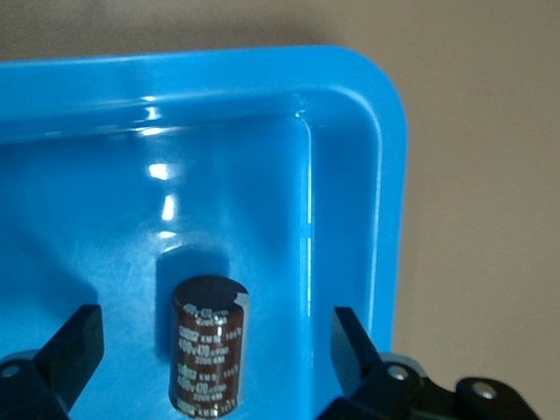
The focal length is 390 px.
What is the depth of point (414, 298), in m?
0.219
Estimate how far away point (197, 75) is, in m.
0.112
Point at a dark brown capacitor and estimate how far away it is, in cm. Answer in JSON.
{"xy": [212, 303], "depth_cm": 14.2}
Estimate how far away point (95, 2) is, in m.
0.125
